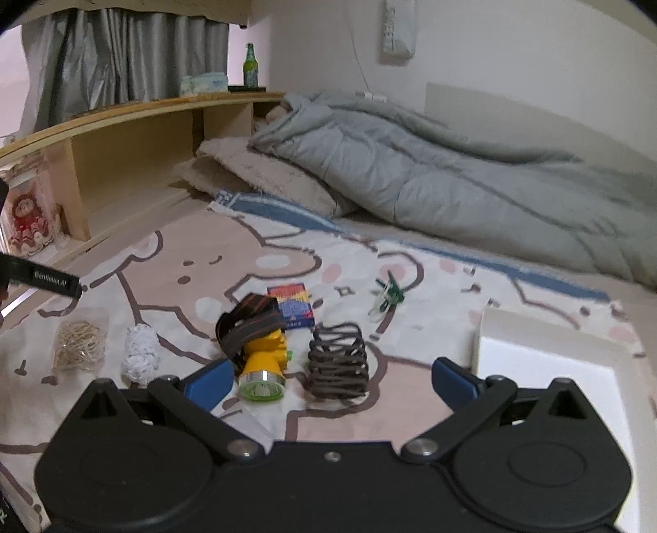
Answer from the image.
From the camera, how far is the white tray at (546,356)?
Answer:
I'd say 14.0 in.
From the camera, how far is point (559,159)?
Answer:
I'd say 31.3 in.
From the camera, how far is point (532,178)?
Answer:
I'd say 27.1 in.
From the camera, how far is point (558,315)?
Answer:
I'd say 17.1 in.
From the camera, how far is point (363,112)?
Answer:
I'd say 34.1 in.
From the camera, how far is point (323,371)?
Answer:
I'd say 11.9 in.
